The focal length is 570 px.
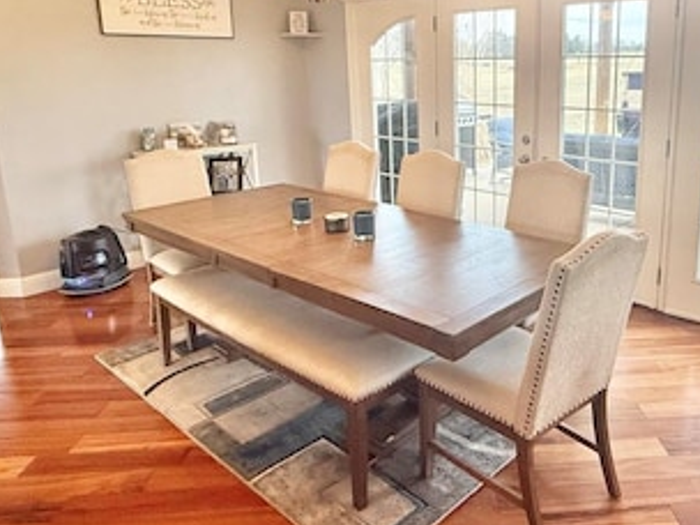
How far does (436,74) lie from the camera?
147 inches

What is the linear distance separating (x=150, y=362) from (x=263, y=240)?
3.34ft

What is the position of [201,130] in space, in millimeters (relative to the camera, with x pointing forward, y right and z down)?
(4422, -1028, -1010)

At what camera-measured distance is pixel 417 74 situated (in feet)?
12.7

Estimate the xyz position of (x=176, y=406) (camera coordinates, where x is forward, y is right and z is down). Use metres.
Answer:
(2.60, -0.66, 0.56)

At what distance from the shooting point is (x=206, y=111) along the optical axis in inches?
174

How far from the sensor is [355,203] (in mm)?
2816

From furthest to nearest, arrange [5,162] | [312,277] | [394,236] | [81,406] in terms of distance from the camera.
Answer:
1. [5,162]
2. [81,406]
3. [394,236]
4. [312,277]

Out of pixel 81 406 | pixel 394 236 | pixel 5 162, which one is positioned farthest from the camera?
pixel 5 162

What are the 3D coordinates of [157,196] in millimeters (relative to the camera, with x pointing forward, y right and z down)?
(3157, -928, -365)

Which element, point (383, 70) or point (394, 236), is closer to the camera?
point (394, 236)

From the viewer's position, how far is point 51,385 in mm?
2925

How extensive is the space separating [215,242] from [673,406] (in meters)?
1.96

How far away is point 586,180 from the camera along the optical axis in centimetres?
211

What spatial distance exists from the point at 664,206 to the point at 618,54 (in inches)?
34.1

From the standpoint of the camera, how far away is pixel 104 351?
318cm

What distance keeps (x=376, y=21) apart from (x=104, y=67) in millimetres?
1805

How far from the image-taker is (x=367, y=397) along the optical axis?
1.79 m

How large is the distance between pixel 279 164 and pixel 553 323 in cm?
376

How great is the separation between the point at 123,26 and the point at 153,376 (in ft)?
7.84

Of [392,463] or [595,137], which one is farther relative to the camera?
[595,137]

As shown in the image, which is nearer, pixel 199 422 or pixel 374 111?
pixel 199 422

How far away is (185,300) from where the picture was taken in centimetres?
258
